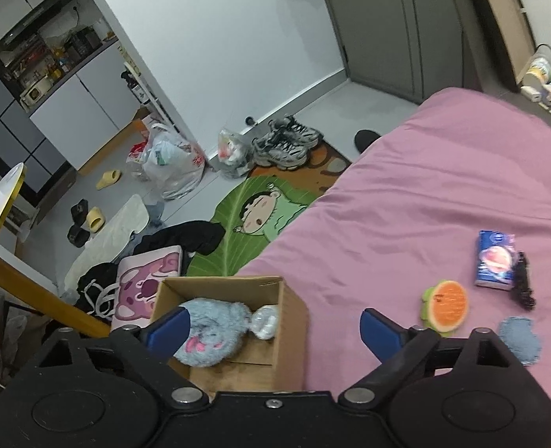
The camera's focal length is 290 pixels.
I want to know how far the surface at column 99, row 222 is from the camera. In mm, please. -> Approx. 1427 mm.
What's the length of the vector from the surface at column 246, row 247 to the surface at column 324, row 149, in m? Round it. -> Approx. 0.52 m.
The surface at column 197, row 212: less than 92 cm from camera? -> Nope.
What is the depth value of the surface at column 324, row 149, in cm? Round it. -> Approx. 117 cm.
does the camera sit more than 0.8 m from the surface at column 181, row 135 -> Yep.
